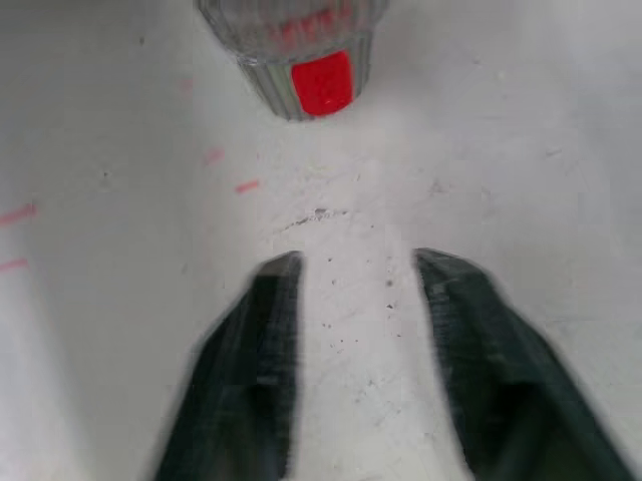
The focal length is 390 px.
I want to know how far the point at column 614, row 342 is from the red sticker at column 321, row 83. A rough figure will do.
Answer:
14 cm
I want to know how far the point at column 233, row 165 is from the point at column 364, row 411. A rough figure will do.
Answer:
11 cm
I want to know how far the point at column 496, row 90 is from the point at column 435, row 271. A rough figure will do.
Answer:
11 cm
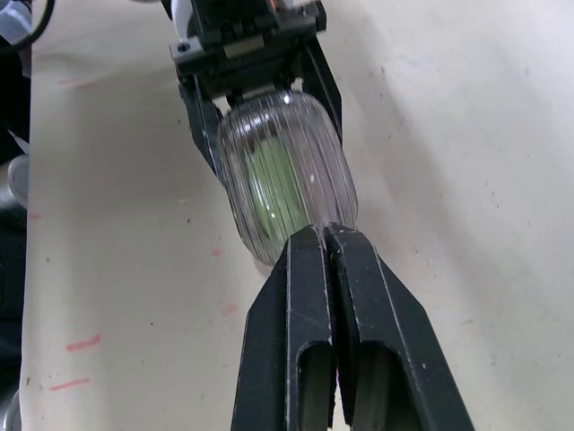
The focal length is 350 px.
I want to know how far the lid at column 309, row 192 is from the point at column 367, row 320. A rough figure will do.
Answer:
7 cm
I want to know how far the point at column 283, row 212 is from the point at column 113, row 372. A rough figure will do.
Answer:
14 cm
I want to know how far the point at column 419, row 16 is from the point at column 474, row 154. A rough figure will do.
Answer:
14 cm
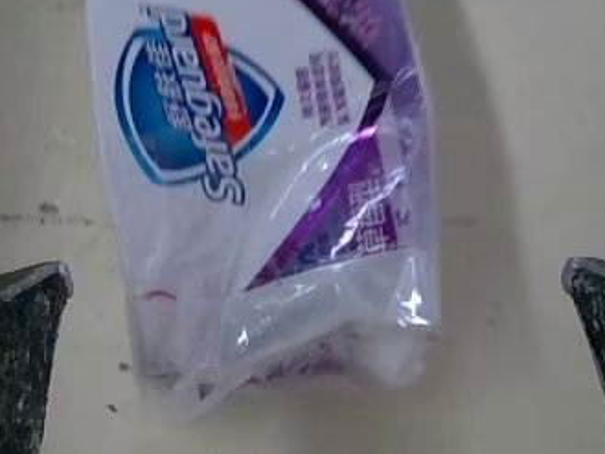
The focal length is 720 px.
I want to know how far the pack at column 256, row 142 is from the point at column 28, row 313. A rough figure will do.
Answer:
6 cm
I want to know how far the point at column 155, row 399 is from the point at column 114, row 147. A rough figure will do.
Answer:
5 cm
I want to know how far the point at column 484, row 22 is from the point at column 342, row 228. A rough figure will do.
Answer:
9 cm
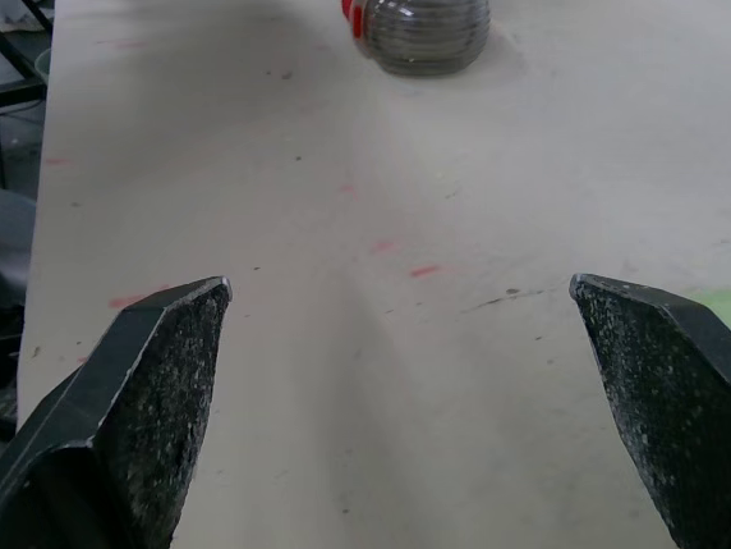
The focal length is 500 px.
I want to know how far the point at column 265, row 64 is from the case at column 424, row 7. A rough figure will do.
Answer:
9 cm
I want to know how far the point at column 366, row 264 is from the point at column 302, row 154. A rough figure will do.
Answer:
7 cm
I want to know how far the point at column 269, row 476 is from the point at column 470, row 183. A rough figure will do.
Answer:
14 cm
